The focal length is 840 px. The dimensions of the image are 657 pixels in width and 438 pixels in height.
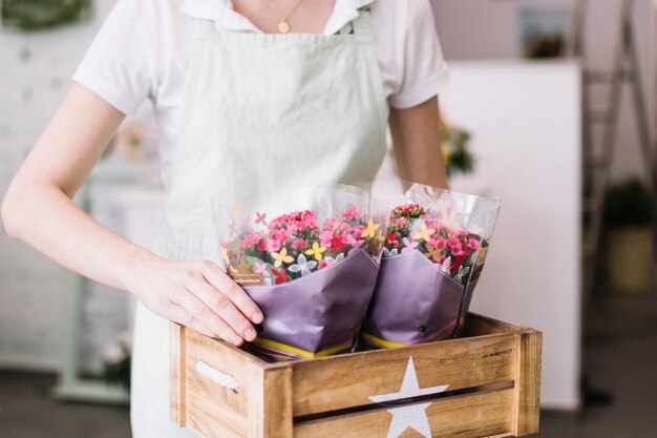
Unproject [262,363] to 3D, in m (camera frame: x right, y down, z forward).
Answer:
(-0.07, 0.15, 0.89)

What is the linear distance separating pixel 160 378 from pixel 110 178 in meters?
3.17

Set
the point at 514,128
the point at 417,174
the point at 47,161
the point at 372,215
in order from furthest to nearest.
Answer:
1. the point at 514,128
2. the point at 417,174
3. the point at 47,161
4. the point at 372,215

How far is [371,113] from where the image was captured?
4.47ft

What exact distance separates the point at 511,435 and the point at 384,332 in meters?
0.22

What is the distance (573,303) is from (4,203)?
3392 millimetres

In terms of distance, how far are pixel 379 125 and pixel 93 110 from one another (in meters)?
0.45

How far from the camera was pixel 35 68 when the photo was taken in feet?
14.6

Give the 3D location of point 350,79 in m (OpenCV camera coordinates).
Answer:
(0.03, -0.23, 1.35)

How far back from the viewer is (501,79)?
13.7 ft

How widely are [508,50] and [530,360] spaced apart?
678 cm

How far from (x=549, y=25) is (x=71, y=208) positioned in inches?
271

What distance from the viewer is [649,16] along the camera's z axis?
7535 mm

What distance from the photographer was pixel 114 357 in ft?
13.5

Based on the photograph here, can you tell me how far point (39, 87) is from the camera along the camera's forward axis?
4.45 metres

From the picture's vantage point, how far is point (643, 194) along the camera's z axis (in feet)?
23.7

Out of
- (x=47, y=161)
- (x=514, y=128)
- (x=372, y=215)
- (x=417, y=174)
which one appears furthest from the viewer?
(x=514, y=128)

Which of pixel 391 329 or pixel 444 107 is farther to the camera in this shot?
pixel 444 107

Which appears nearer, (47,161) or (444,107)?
(47,161)

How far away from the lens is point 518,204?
4.11 m

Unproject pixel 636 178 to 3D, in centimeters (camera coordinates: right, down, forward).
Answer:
(274, -36, 745)

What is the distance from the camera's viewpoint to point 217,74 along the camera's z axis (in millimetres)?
1301

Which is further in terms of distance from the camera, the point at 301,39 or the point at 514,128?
the point at 514,128
